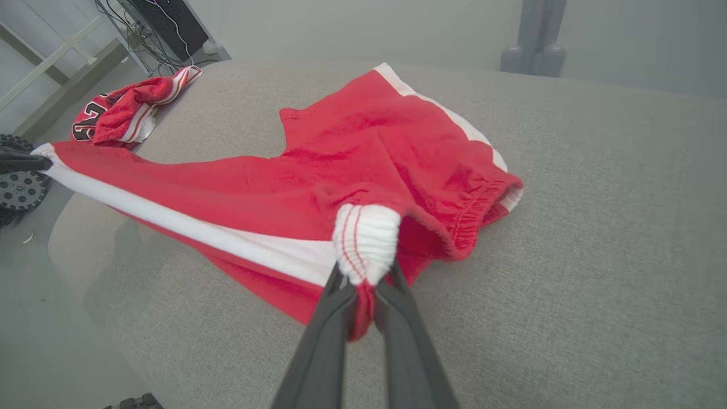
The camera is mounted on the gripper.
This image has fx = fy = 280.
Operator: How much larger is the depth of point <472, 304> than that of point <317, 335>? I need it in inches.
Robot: ~5.4 in
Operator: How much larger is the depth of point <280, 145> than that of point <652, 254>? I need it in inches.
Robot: ~6.2 in
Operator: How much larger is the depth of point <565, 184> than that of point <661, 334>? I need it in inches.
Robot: ~2.7 in
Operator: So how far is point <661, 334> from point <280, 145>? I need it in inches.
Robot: ~14.9 in
